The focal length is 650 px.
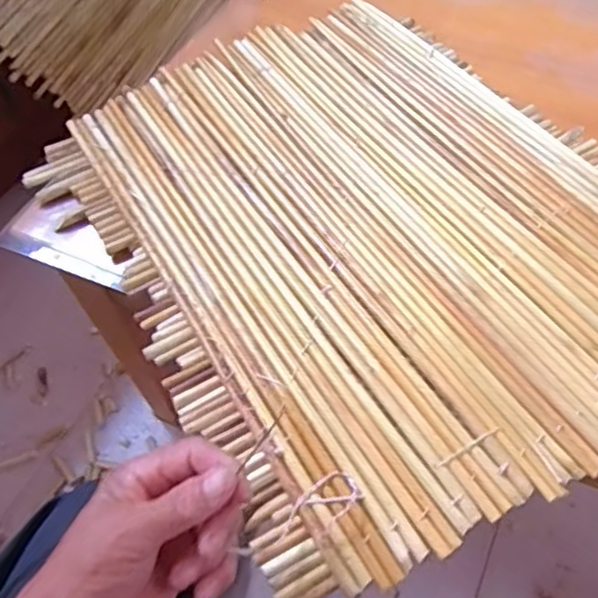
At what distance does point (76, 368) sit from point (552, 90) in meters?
0.783

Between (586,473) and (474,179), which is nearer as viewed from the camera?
(586,473)

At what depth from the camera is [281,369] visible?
491 mm

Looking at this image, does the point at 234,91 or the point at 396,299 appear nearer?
the point at 396,299

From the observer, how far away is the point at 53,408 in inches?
40.83

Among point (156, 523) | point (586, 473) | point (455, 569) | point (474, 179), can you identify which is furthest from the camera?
point (455, 569)

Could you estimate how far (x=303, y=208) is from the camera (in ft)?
1.882

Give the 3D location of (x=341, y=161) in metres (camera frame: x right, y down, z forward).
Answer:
(0.041, -0.131, 0.595)

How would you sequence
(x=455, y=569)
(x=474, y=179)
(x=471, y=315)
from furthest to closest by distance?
(x=455, y=569) > (x=474, y=179) > (x=471, y=315)

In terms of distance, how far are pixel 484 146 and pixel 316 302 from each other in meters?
0.223

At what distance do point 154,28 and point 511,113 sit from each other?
78.3 centimetres

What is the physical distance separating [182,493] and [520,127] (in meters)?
0.451

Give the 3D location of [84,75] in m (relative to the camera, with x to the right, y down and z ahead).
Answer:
(-0.355, -0.378, 1.087)

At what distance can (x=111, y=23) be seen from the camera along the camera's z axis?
109.2 centimetres

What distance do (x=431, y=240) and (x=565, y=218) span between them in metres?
0.115

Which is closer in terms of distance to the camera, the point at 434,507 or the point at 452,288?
the point at 434,507

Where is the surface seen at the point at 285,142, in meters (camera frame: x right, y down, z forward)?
(-0.012, -0.153, 0.619)

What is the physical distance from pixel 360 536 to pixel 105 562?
16.1cm

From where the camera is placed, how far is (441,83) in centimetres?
63.6

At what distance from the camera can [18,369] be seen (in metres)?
1.074

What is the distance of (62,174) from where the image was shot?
63.8 cm

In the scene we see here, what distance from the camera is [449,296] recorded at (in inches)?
19.84

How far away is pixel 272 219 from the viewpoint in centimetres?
57.3
